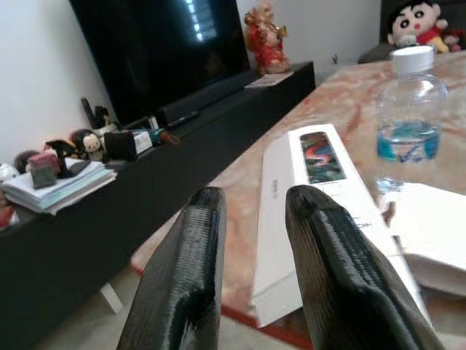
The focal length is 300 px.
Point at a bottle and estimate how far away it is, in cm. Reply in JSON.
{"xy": [411, 102], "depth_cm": 25.3}
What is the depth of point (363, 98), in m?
0.602
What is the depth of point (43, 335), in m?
0.867
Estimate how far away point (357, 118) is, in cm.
51.1
